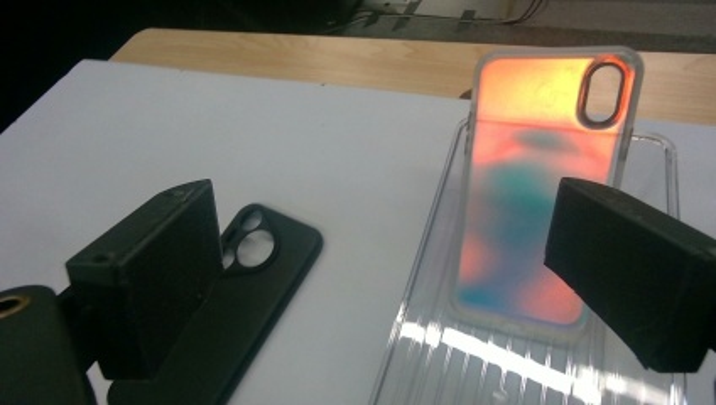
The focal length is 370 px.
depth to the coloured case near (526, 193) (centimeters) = 20
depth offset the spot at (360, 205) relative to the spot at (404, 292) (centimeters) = 4
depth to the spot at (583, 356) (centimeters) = 19
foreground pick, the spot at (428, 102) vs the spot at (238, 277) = spot at (238, 277)
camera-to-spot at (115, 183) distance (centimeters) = 36
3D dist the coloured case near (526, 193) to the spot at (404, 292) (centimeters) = 9
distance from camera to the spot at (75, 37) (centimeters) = 102
